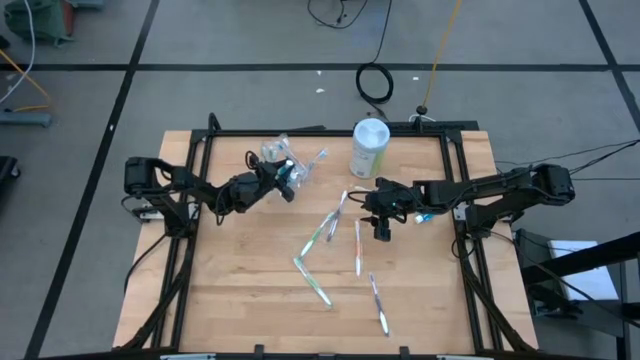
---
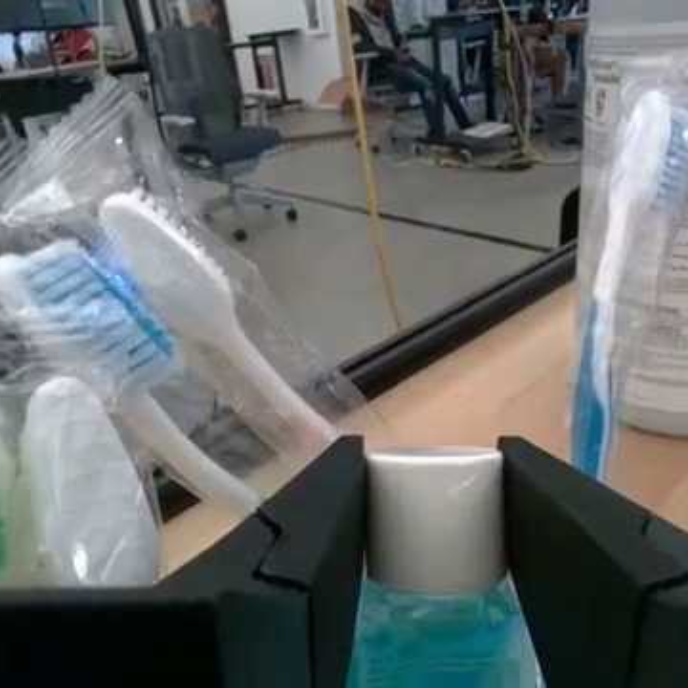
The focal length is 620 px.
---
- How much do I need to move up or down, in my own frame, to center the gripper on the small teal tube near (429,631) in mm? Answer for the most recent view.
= 24 down
